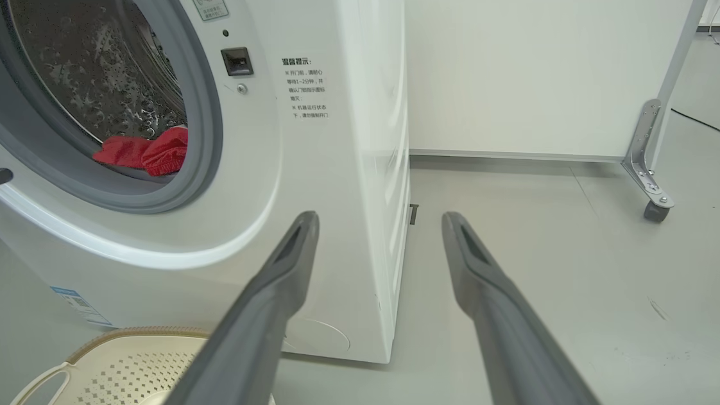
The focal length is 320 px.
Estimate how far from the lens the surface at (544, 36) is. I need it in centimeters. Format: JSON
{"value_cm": 62.7}
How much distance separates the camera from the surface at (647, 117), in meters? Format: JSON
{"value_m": 0.673}
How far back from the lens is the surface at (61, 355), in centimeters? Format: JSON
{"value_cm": 55.2}
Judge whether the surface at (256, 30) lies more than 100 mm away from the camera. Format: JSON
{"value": true}
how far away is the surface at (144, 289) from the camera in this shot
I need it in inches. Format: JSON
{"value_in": 17.3}
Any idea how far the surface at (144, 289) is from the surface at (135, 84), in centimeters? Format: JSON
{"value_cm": 38.2}
